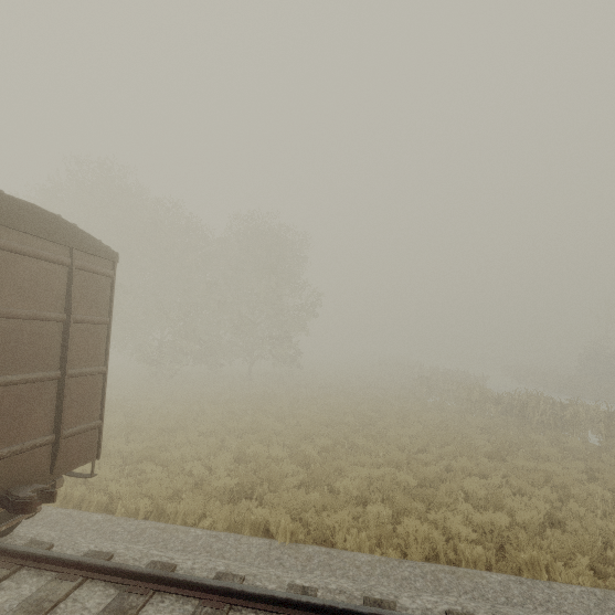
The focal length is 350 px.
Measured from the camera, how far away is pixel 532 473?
395 inches

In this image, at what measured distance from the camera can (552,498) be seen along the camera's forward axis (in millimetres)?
8620

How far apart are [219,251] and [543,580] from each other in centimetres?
2737

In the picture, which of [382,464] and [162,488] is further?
[382,464]

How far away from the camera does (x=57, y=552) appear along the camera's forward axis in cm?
486

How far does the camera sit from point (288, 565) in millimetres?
5449

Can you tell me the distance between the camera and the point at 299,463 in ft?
35.2

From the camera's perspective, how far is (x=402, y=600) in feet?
15.2

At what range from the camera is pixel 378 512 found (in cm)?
783

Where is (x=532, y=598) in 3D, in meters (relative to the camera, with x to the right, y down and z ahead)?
(3.26, 4.24, 5.03)

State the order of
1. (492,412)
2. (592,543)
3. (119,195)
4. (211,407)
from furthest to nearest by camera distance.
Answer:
(119,195) → (492,412) → (211,407) → (592,543)

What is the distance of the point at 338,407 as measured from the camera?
18513mm

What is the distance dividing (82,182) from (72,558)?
27828 mm

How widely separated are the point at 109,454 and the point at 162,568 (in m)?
7.19

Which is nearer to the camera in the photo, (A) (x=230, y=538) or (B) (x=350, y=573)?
(B) (x=350, y=573)

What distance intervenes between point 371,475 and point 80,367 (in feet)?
25.2

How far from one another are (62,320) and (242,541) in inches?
186

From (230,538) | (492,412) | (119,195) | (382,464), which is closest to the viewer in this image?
(230,538)

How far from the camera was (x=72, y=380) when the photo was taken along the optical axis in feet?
18.1

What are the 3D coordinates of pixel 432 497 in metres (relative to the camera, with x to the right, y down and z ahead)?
(3.14, 4.82, 8.82)

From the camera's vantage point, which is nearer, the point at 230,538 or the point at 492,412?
the point at 230,538

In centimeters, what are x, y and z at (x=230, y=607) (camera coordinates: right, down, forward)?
(-97, 377, 429)

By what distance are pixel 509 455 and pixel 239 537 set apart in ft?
35.2
